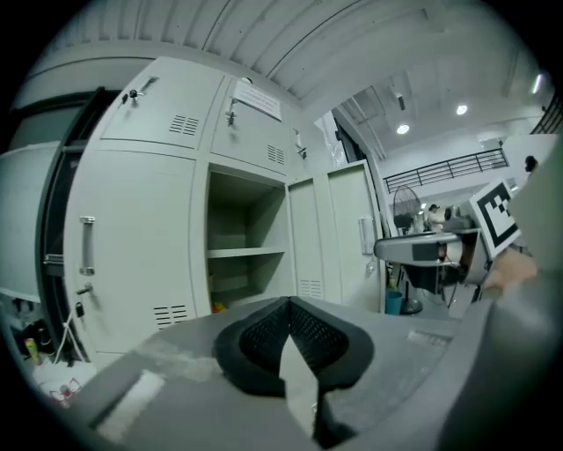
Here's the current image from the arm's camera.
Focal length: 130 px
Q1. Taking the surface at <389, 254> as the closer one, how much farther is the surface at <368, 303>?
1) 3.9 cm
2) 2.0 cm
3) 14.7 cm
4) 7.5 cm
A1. 3

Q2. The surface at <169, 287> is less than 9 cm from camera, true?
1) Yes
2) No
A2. 2

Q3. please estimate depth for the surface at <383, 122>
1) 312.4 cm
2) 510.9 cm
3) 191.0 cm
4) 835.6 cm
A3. 1

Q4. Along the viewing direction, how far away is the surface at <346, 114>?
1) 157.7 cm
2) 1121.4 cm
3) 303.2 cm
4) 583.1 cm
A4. 3

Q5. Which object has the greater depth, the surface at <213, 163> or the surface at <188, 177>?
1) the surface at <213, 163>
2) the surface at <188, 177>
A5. 1

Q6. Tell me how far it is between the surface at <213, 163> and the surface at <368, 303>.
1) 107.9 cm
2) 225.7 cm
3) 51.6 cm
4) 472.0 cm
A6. 3

